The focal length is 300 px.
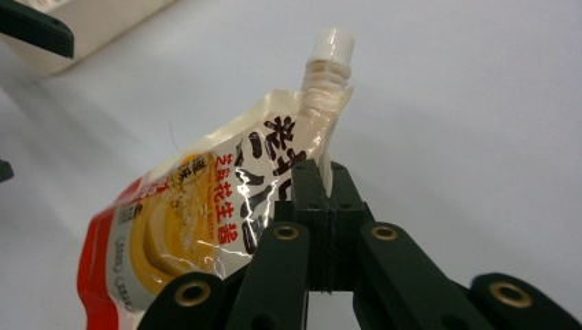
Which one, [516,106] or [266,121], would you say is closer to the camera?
[266,121]

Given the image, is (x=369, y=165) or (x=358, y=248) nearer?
(x=358, y=248)

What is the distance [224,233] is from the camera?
105 millimetres

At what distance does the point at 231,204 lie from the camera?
11.2 cm

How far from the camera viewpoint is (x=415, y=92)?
20.9 centimetres

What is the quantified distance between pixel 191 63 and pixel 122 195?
0.13 metres

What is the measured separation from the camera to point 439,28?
0.24 m

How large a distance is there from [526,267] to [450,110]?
10.2cm

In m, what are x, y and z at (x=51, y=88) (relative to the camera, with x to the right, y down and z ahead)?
(-0.196, -0.062, 0.243)

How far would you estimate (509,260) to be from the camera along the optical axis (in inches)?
5.83

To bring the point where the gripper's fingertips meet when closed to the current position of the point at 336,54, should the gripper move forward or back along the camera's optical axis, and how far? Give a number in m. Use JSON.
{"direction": "forward", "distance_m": 0.024}

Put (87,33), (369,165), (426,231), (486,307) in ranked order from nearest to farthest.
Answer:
(486,307) < (426,231) < (369,165) < (87,33)

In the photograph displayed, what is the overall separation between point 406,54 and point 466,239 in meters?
0.14

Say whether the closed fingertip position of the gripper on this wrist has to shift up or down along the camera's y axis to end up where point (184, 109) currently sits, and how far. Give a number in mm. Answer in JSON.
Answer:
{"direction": "up", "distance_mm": 47}

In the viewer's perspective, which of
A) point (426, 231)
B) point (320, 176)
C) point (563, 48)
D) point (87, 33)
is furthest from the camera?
point (87, 33)

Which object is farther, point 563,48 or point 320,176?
point 563,48

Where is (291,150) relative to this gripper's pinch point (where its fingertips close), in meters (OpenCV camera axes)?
(-0.008, -0.012, 0.011)

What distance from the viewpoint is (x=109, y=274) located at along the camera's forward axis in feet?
0.44

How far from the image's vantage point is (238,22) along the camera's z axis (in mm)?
269

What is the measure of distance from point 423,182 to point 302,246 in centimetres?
13.1

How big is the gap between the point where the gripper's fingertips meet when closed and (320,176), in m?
0.01

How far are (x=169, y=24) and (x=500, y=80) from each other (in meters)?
0.28

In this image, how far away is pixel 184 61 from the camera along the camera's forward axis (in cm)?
24.8

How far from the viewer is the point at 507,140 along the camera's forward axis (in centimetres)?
18.4

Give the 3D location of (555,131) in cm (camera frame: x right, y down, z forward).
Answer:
(16.5, -2.1, 18.5)

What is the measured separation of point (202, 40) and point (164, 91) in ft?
0.21

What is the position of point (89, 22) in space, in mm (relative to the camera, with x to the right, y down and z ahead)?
(-170, -120, 251)
